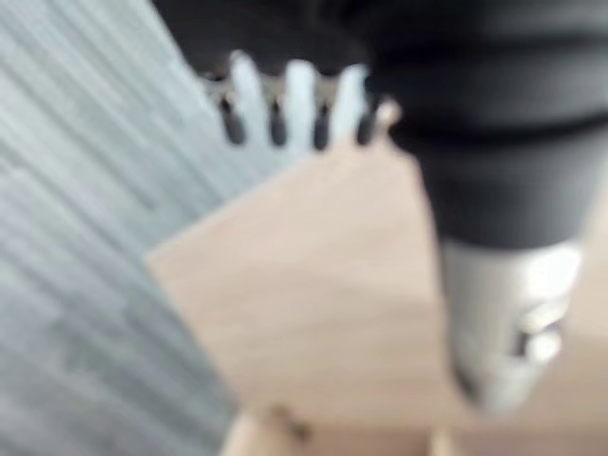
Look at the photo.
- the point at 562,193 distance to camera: 85 millimeters
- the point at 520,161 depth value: 79 millimeters
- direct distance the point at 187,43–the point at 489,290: 133 millimeters
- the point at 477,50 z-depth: 71 millimeters
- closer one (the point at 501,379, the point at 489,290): The point at 489,290
